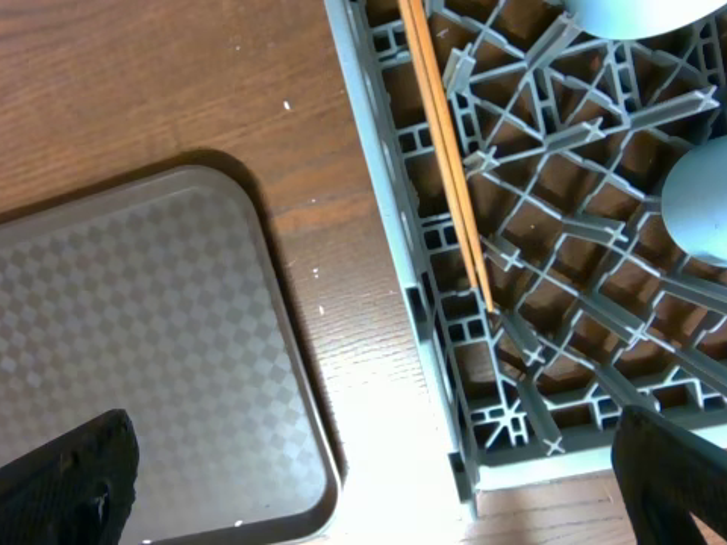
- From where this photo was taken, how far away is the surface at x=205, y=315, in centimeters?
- 37.9 centimeters
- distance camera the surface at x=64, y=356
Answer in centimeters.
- 40.0 centimeters
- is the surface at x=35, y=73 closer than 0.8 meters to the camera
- yes
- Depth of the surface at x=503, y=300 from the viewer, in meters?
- 0.342 meters
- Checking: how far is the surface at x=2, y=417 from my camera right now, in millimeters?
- 416 millimeters
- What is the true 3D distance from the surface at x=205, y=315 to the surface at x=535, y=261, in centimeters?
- 24.7 centimeters
